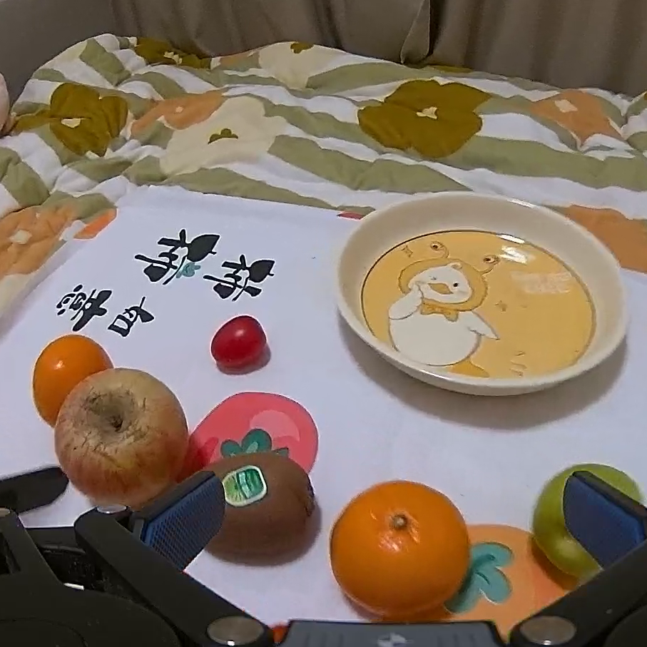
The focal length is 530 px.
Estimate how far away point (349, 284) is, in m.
0.35
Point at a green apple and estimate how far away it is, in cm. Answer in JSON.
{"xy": [546, 531], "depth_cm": 22.6}
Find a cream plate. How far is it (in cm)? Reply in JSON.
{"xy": [474, 292], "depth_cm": 36.6}
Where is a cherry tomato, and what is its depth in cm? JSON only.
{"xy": [240, 341], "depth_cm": 31.6}
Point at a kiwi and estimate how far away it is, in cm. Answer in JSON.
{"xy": [268, 489], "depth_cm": 22.9}
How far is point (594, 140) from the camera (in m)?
0.95
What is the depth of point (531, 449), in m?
0.29
